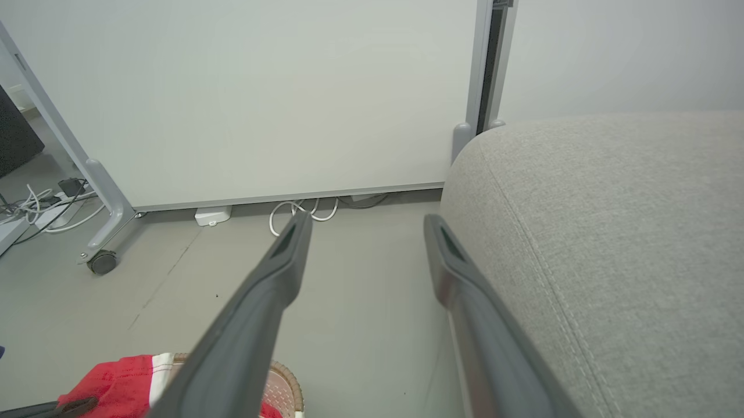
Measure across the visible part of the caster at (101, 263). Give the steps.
True span ≈ 7.1 cm
Opposite edges: (92, 272), (114, 252)
Span in the image = √((114 − 92)² + (272 − 252)²) = 30 px
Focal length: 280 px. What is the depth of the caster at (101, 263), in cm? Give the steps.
Distance from the camera = focal length × true span ÷ span in the image = 280 × 7.1 ÷ 30 = 66.3 cm
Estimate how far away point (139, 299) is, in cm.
64.7
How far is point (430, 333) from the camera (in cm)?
52.4
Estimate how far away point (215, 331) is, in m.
0.062
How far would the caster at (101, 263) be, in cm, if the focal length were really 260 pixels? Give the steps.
Distance from the camera = focal length × true span ÷ span in the image = 260 × 7.1 ÷ 30 = 61.5 cm
